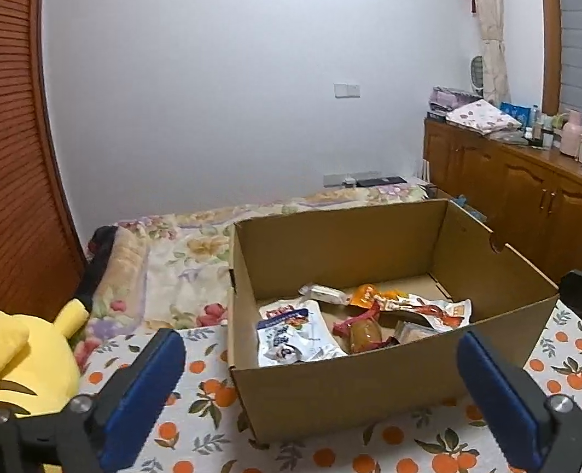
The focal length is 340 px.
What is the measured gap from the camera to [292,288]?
460 millimetres

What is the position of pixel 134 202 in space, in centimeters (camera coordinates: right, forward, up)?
(-102.0, 201.5, 21.7)

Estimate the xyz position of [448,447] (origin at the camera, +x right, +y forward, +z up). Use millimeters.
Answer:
(142, 241, -198)

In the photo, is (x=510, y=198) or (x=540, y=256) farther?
(x=510, y=198)

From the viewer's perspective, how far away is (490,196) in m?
1.626

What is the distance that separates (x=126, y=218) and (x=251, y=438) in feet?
6.856

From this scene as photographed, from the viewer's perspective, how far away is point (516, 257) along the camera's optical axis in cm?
30.3

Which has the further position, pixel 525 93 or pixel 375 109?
pixel 375 109

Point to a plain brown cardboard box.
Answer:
[395, 382]

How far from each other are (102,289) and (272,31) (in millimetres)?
1675

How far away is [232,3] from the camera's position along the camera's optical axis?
5.188 ft

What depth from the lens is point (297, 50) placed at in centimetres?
179.4

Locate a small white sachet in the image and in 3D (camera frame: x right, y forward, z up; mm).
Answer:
(321,293), at (39, 429, -74)

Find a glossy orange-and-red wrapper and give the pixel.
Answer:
[411, 305]

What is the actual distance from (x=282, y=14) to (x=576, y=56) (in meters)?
1.727

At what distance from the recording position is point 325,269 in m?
0.456

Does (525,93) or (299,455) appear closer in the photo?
(299,455)

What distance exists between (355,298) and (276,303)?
0.344 feet

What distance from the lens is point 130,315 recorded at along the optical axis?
76.2 centimetres

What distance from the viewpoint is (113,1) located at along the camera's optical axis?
1.402 m

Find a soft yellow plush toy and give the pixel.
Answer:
(21,366)
